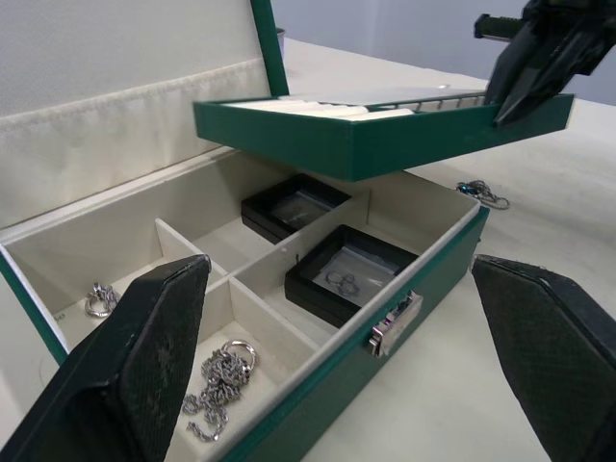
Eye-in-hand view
- How far does the camera sit from the point at <196, 293> in meters?
= 0.091
- How far does the camera sit from the point at <129, 310> in meters?
= 0.068
- How far does the camera sit from the point at <263, 248> in meters?
= 0.282
- How far does the camera sit from the point at <163, 238> in meters?
= 0.252
- How far does the camera sit from the point at <401, 234> in meters?
= 0.284
- How far does the camera sit from the point at <240, 279> in meters?
= 0.215
